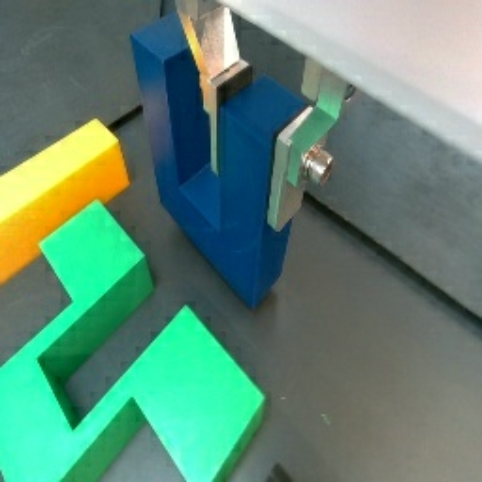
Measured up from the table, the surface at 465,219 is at 3.6 centimetres.
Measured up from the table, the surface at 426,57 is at 15.3 centimetres.
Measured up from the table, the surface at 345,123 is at 4.5 centimetres.
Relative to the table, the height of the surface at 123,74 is 2.9 centimetres.
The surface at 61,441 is 3.0 centimetres above the table.
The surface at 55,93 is 3.8 centimetres above the table.
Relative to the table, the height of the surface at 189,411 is 3.0 centimetres.
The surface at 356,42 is 15.1 centimetres above the table.
